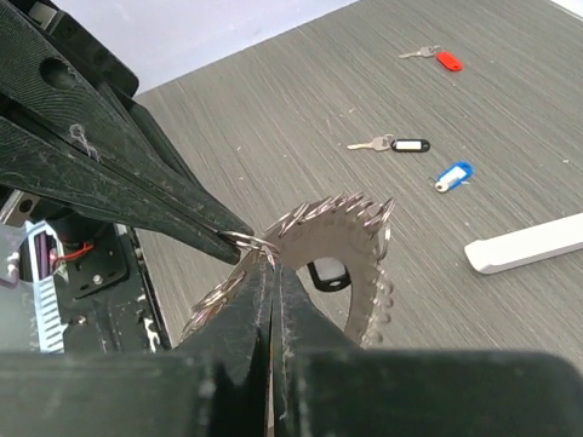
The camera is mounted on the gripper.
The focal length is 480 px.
Which has the lower depth value, the surface at (287, 1) or the surface at (95, 326)?
surface at (95, 326)

What distance separates the surface at (91, 80) from the camera (centimeters)?
16.7

The surface at (233, 235) or the surface at (498, 288): which one is nearer the camera?
surface at (233, 235)

What distance separates the surface at (287, 1) from the surface at (386, 26) (centimeters)?
18.9

How far off is the surface at (386, 26) from whoever took this picture (centimeters)?
77.1

